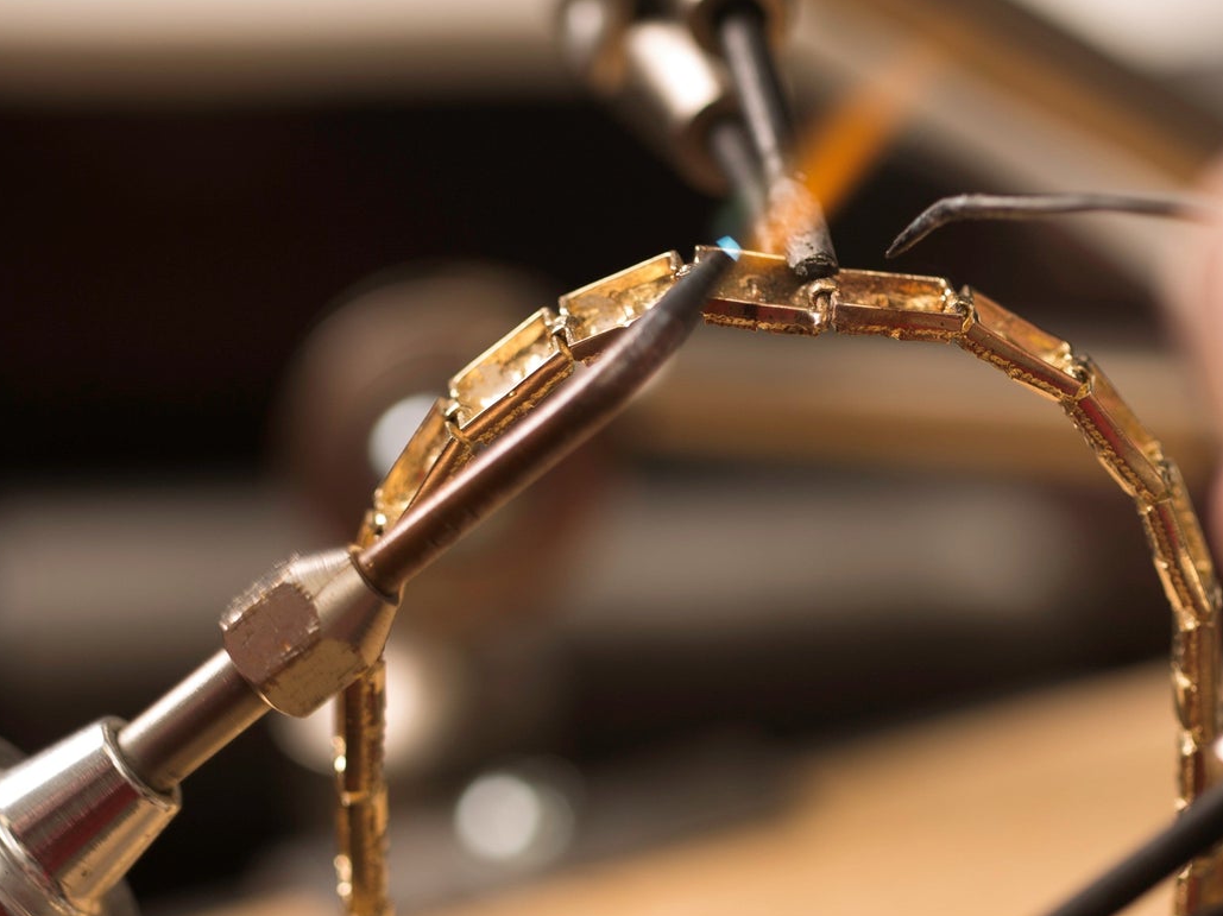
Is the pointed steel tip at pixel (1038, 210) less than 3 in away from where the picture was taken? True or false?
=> false
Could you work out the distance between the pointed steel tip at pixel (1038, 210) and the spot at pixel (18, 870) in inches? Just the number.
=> 2.8
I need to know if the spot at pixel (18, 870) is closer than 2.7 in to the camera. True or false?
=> false
